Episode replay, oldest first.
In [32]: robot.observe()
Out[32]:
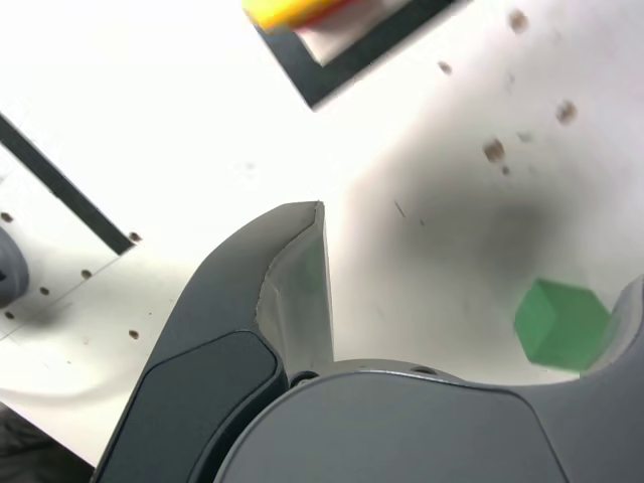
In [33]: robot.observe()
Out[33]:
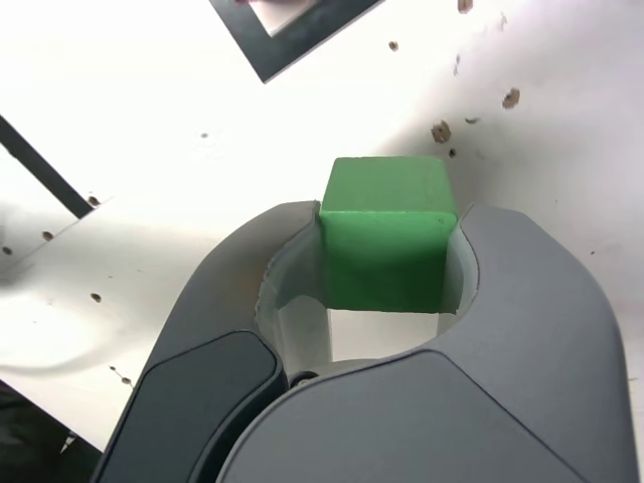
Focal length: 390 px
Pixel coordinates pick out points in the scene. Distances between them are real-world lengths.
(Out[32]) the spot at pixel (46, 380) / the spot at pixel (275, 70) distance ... 390 mm
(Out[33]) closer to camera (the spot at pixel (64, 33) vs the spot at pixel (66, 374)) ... the spot at pixel (64, 33)
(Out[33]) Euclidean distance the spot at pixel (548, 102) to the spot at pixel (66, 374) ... 509 mm
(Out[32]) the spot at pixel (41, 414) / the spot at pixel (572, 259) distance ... 536 mm
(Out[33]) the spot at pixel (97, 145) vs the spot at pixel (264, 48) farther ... the spot at pixel (97, 145)
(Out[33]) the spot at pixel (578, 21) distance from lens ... 190 mm
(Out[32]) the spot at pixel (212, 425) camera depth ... 60 mm
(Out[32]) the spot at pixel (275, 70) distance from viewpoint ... 220 mm
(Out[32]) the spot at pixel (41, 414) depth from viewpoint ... 432 mm
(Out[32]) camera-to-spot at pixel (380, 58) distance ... 209 mm
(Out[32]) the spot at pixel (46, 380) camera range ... 396 mm
